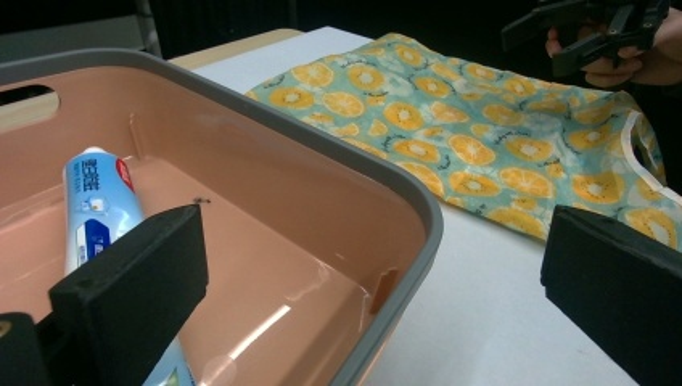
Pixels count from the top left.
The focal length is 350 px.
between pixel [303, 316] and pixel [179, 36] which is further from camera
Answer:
pixel [179, 36]
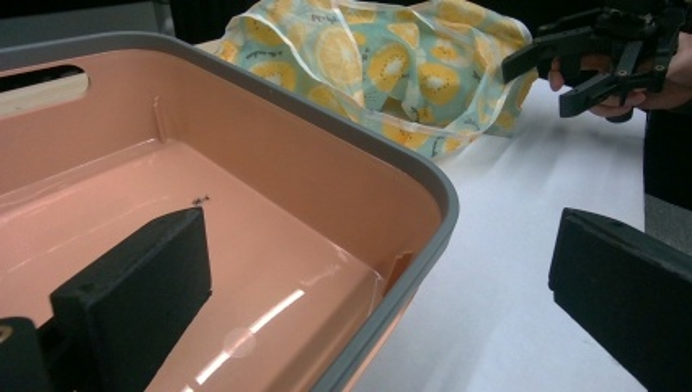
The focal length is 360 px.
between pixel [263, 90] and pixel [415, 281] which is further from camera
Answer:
pixel [263, 90]
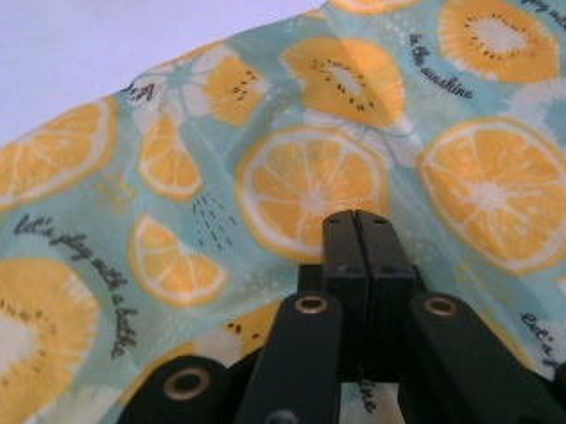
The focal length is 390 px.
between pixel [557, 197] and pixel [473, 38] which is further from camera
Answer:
pixel [473, 38]
